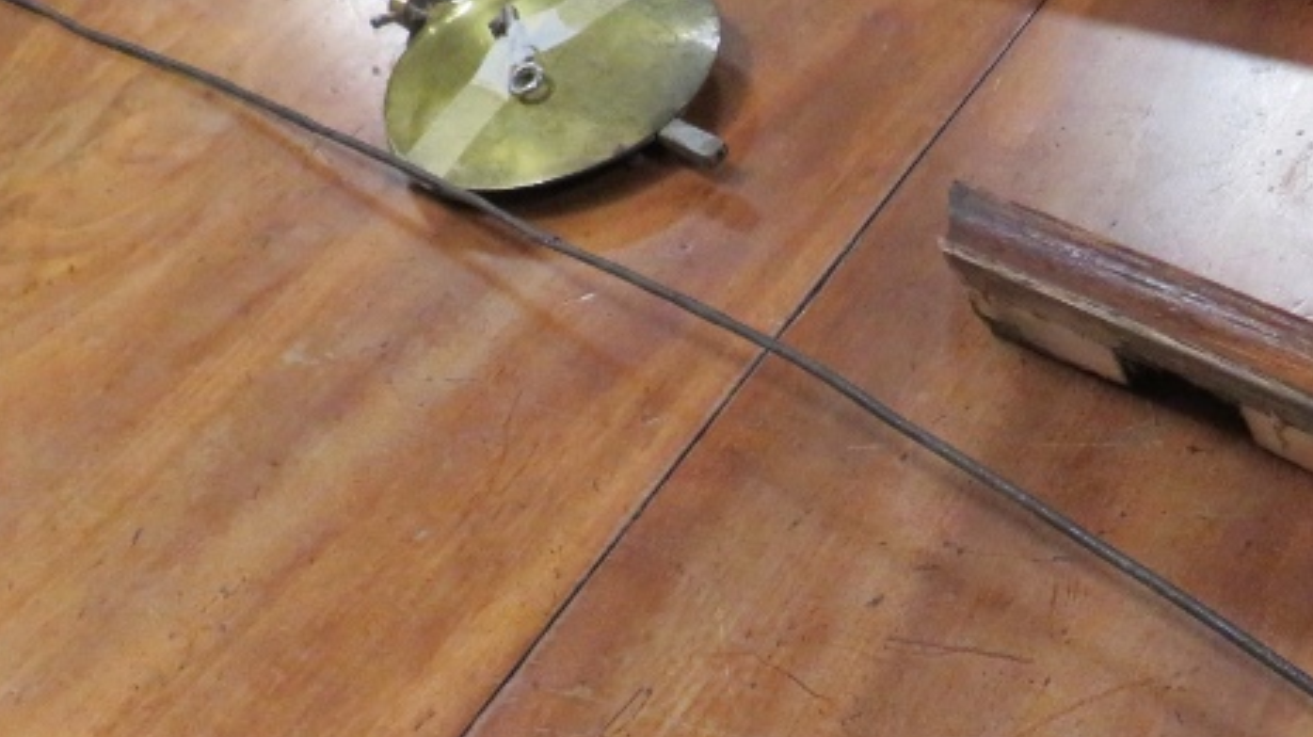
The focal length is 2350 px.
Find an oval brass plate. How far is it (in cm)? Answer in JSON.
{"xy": [549, 72], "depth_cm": 90.1}
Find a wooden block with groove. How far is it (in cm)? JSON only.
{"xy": [1246, 365], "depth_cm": 71.2}
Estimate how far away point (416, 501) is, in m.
0.80
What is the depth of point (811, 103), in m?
0.89
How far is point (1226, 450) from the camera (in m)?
0.74
